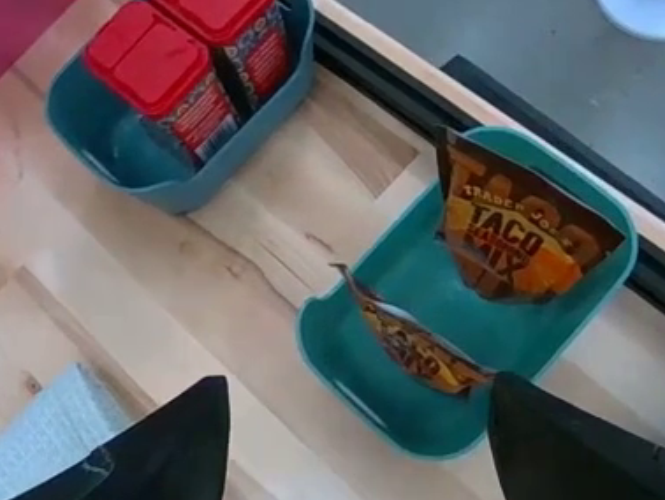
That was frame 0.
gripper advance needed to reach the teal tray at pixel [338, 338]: 20.4 cm
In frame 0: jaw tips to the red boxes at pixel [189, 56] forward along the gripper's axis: 22.1 cm
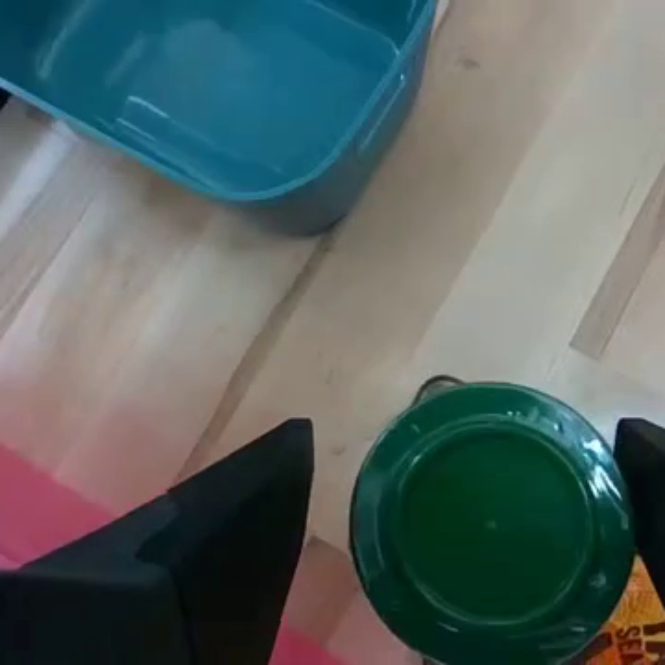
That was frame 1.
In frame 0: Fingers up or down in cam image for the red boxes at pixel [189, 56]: Up
